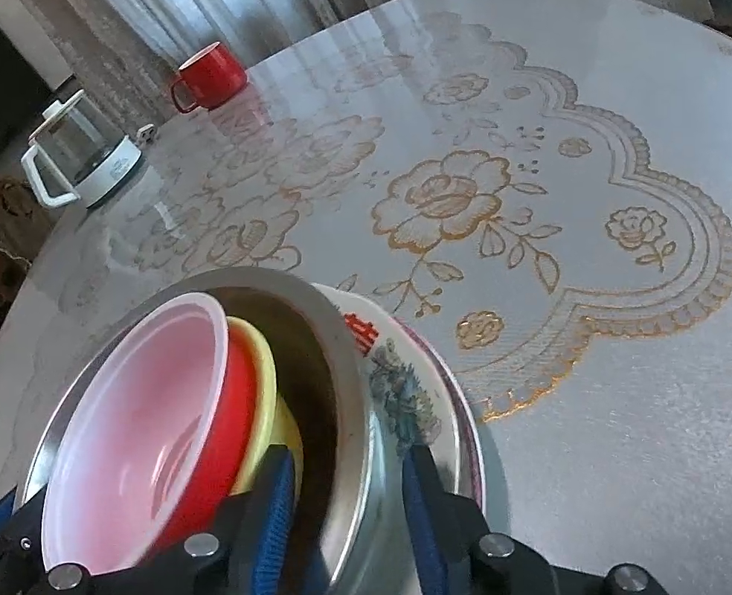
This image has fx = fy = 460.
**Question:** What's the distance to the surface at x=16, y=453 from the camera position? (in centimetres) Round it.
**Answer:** 30 centimetres.

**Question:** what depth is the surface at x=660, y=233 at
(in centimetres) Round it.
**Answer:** 18 centimetres.

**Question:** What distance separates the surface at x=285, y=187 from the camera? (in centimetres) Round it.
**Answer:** 36 centimetres.

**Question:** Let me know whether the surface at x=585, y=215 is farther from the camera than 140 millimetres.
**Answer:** Yes.

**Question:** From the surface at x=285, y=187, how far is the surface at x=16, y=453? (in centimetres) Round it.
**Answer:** 34 centimetres.

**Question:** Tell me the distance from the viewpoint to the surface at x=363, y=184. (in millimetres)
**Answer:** 311 millimetres.

